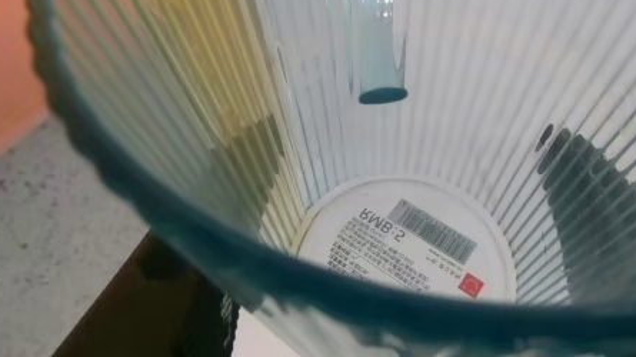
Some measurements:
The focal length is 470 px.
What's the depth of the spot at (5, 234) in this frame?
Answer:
Approx. 20.9 cm
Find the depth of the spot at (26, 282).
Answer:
Approx. 23.1 cm
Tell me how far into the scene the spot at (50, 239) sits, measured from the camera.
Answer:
Approx. 23.7 cm
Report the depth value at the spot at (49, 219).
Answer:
Approx. 23.1 cm
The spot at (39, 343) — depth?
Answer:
Approx. 25.7 cm
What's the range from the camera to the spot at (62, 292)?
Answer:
Approx. 26.0 cm
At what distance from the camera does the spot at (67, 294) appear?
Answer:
Approx. 26.7 cm
